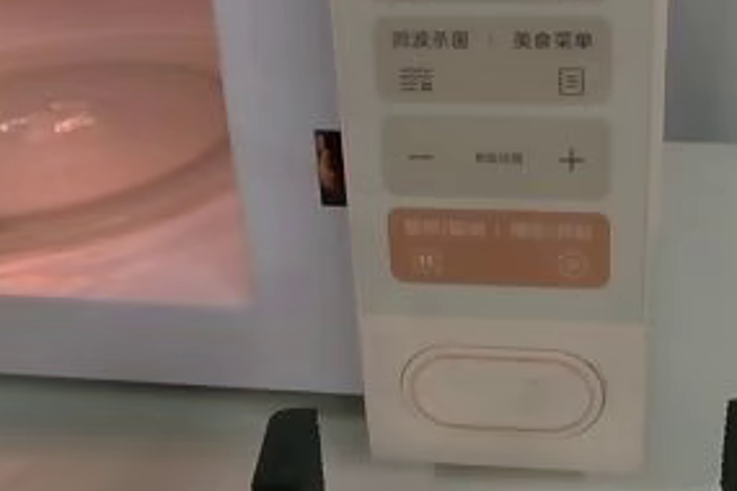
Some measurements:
how long is the thing, the orange key
Round it.
Answer: 0.06 m.
